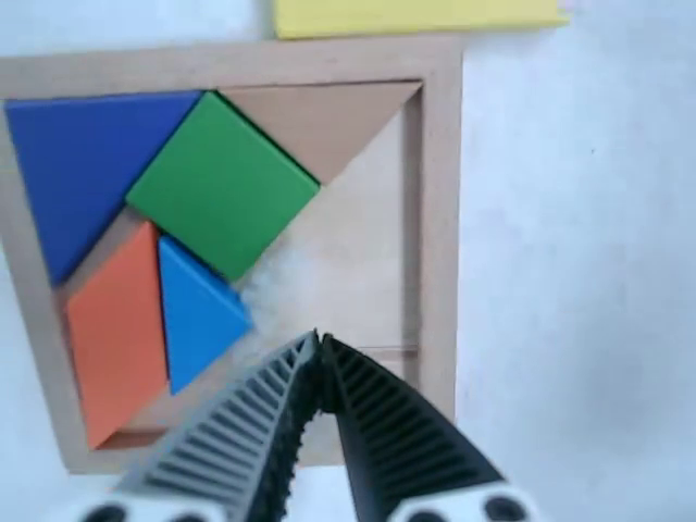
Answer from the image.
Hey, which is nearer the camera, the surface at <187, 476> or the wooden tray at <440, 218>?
surface at <187, 476>
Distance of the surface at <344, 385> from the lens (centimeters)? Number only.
11
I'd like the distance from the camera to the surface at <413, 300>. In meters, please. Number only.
0.14
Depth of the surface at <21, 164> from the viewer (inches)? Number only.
5
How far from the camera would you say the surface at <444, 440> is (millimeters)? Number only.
93
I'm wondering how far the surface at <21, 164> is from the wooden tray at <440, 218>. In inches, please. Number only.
4
